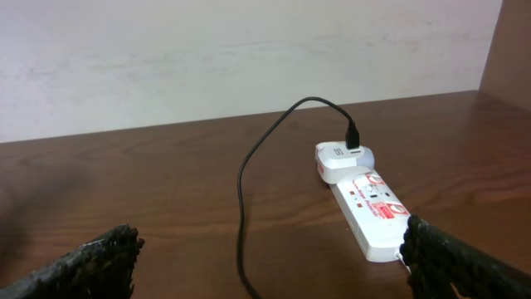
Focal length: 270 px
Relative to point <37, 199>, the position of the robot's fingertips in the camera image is lower.
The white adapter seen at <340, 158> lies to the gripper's right.
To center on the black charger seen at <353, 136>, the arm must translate right.
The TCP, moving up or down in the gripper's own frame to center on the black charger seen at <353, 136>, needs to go 2 inches down.
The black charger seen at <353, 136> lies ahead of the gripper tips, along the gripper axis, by 10 inches.
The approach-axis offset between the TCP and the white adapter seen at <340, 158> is 9 inches.
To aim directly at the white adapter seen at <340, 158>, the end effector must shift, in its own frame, down.
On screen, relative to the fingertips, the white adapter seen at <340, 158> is higher.
